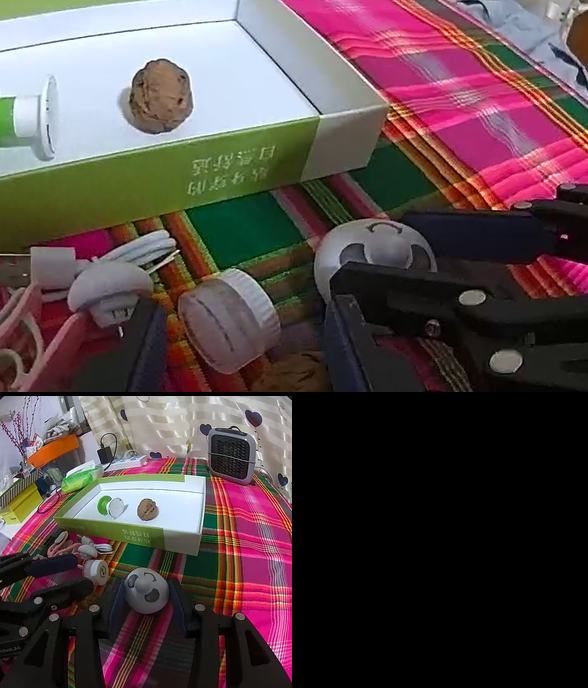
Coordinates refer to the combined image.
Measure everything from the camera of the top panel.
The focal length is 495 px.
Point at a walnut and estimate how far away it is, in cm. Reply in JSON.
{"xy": [163, 97], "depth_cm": 20.2}
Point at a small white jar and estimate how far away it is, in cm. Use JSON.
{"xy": [226, 322], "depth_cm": 12.8}
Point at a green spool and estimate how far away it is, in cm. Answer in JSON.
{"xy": [17, 121], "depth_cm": 17.9}
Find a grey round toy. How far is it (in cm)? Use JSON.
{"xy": [366, 250], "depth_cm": 15.4}
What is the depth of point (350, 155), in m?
0.21
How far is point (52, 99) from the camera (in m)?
0.19
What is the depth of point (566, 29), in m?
0.78
